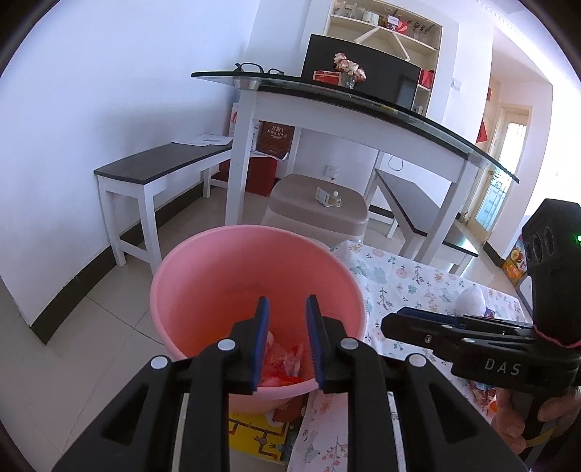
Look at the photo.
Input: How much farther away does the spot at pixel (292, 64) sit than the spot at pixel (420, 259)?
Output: Measured from the camera, the spot at pixel (292, 64) sits behind the spot at pixel (420, 259) by 63.2 centimetres.
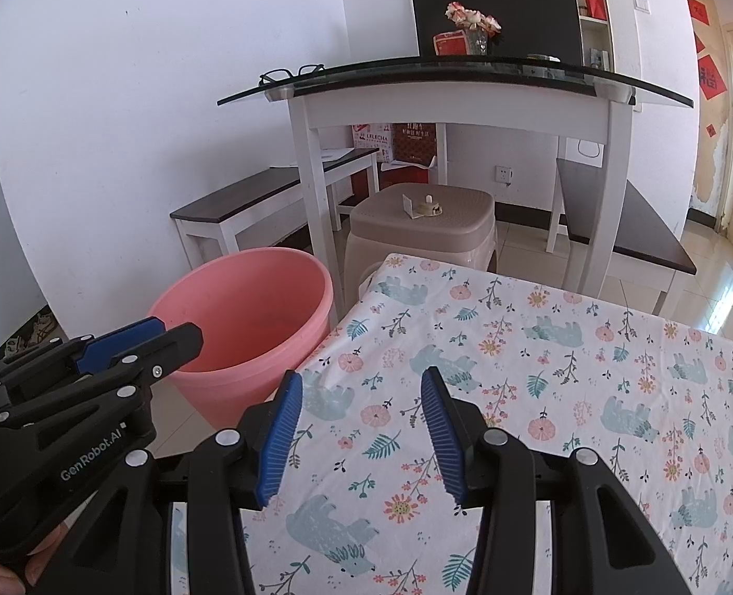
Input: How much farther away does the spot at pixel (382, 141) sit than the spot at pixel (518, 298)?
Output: Measured from the camera, the spot at pixel (382, 141) sits behind the spot at pixel (518, 298) by 124.1 centimetres.
